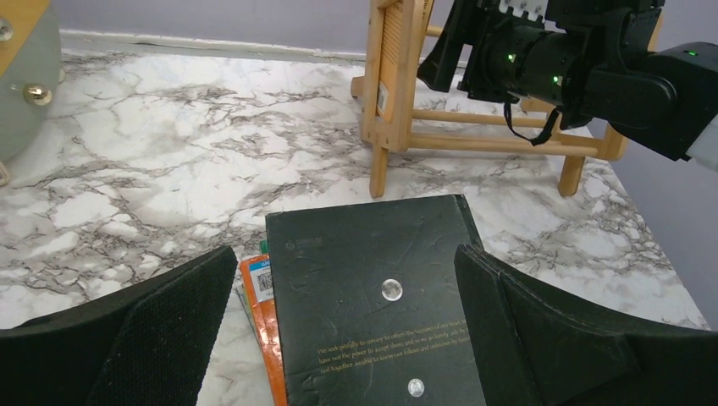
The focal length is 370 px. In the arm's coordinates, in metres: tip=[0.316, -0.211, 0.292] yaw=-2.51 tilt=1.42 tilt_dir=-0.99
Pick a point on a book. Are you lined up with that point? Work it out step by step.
Book: pixel (255, 266)
Where the gripper would land, going straight down: (309, 311)
Offset right in the picture ≈ -0.036 m
Offset up in the picture ≈ 0.039 m
Picture right, in the arm's axes = (cos(yaw), sin(yaw)) = (cos(-2.51), sin(-2.51)) = (-0.807, -0.590)
Picture up, in the arm's axes = (-sin(yaw), cos(yaw)) = (0.590, -0.807)
Move = offset right * picture right + offset up * picture up = -0.036 * (-0.807, -0.590) + 0.039 * (0.590, -0.807) = (0.052, -0.010) m
New position = tip + move = (0.316, -0.211) + (0.052, -0.010) = (0.368, -0.221) m
Length of the move = sqrt(0.052^2 + (-0.010)^2) = 0.053 m
Lined up (within 0.02 m)? 0.053 >= 0.02, so no
